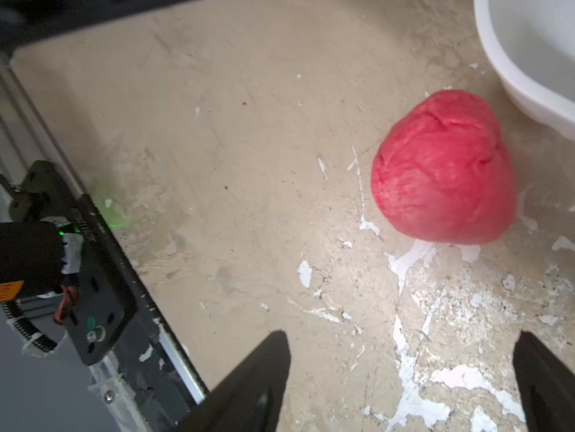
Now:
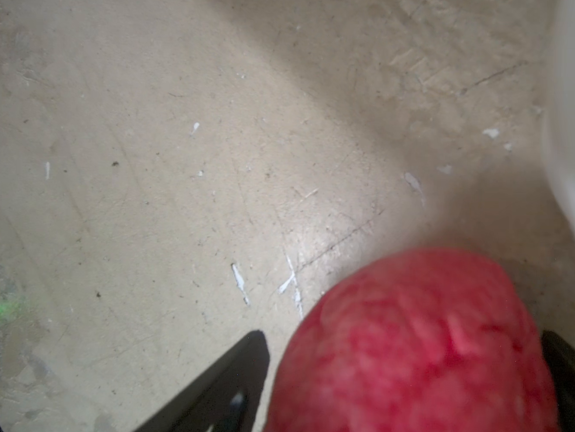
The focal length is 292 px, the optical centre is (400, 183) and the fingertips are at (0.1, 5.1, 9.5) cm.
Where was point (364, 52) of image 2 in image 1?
[402, 27]
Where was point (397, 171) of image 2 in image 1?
[420, 91]
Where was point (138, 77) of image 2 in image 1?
[262, 50]
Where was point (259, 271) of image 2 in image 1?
[335, 159]
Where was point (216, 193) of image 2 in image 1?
[309, 115]
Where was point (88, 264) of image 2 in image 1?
[220, 168]
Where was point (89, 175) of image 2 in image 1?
[226, 112]
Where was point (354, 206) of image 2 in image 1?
[394, 114]
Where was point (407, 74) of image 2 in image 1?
[427, 37]
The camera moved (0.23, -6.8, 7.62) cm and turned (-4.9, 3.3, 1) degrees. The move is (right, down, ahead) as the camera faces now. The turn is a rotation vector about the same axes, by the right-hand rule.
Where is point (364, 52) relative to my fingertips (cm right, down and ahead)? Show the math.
Same point in image 1: (402, 27)
Lens distortion: small, but non-square pixels can throw off triangulation
Depth ≈ 11.3 cm
Right of the camera ≈ -1.4 cm
Down from the camera ≈ -4.7 cm
Offset = (right, down, depth) - fingertips = (-1.4, -4.7, 11.3) - (0.1, 5.1, 9.5) = (-1.5, -9.8, 1.8) cm
Would the fingertips close on that exact spot? no
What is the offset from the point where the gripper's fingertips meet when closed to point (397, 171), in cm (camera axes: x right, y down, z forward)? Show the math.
Same point in image 1: (420, 91)
Lens distortion: small, but non-square pixels can throw off triangulation
Depth ≈ 11.1 cm
Right of the camera = (x - centre x) · depth / focal length = (397 - 400) · 11.1 / 292 = -0.1 cm
Down from the camera = (y - centre y) · depth / focal length = (171 - 183) · 11.1 / 292 = -0.5 cm
Offset = (right, down, depth) - fingertips = (-0.1, -0.5, 11.1) - (0.1, 5.1, 9.5) = (-0.2, -5.6, 1.6) cm
Would the fingertips close on that exact spot? no
